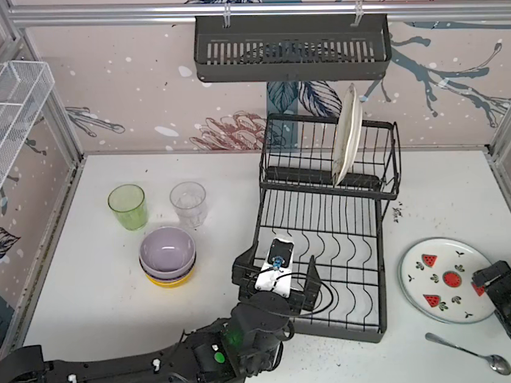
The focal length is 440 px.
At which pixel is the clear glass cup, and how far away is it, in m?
(188, 198), 1.086 m
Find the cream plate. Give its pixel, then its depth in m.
(348, 142), 0.767 m
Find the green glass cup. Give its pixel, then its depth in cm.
(127, 201), 102.7 cm
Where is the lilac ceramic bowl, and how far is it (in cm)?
(169, 253), 95.9 cm
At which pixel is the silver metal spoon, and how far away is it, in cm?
(500, 363), 86.7 cm
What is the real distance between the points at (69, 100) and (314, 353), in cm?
86.4
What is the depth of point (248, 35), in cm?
96.5
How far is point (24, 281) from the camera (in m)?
1.031
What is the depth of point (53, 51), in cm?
104.2
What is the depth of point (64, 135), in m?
1.196
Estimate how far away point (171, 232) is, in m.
0.931
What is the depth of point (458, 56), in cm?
106.4
